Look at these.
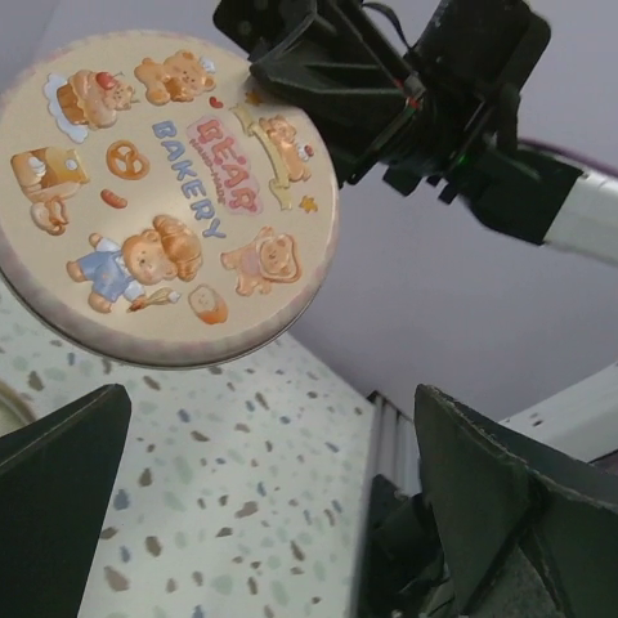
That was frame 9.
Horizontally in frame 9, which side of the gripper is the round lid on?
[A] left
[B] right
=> A
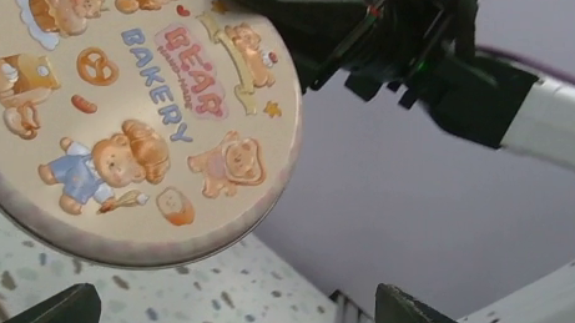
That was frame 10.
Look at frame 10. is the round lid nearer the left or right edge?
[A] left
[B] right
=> A
